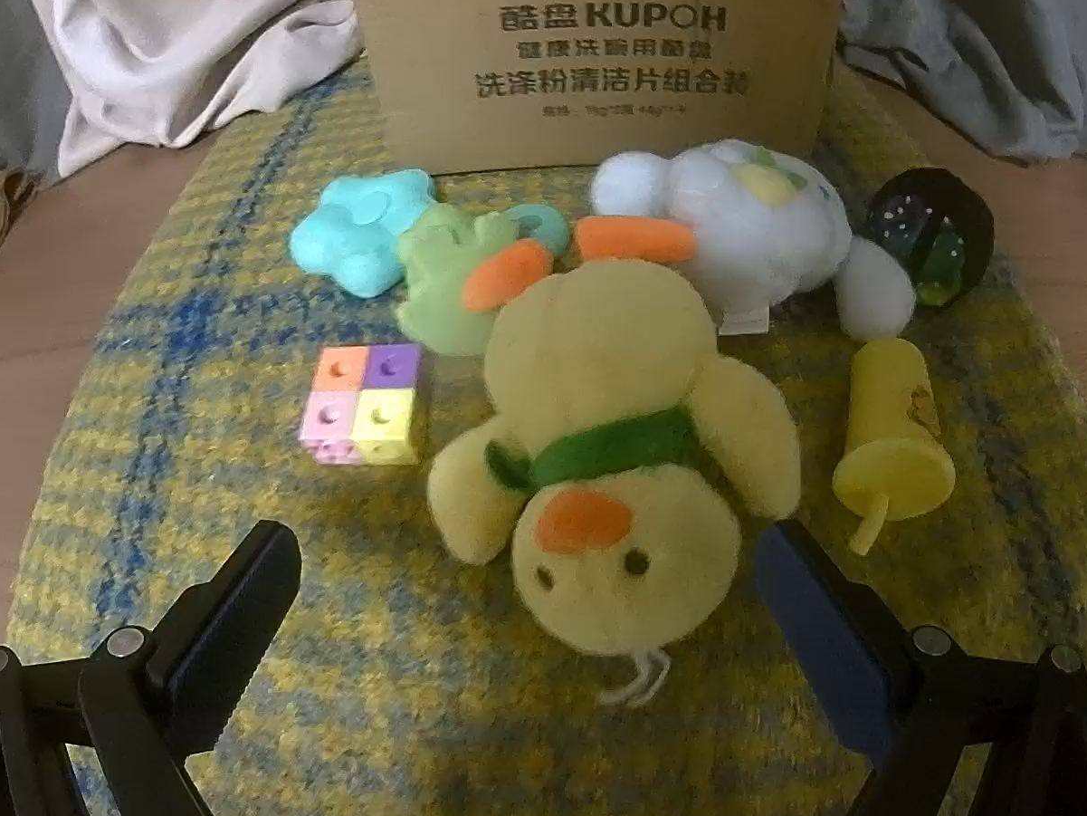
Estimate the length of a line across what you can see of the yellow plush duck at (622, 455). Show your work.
Physical size ~ 7.7 cm
Edge pixels: (513, 566), (721, 356)
Apparent size = sqrt((721 - 513)**2 + (566 - 356)**2) = 296 px
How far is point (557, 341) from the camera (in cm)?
14.2
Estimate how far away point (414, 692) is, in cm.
14.1
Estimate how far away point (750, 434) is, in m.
0.135
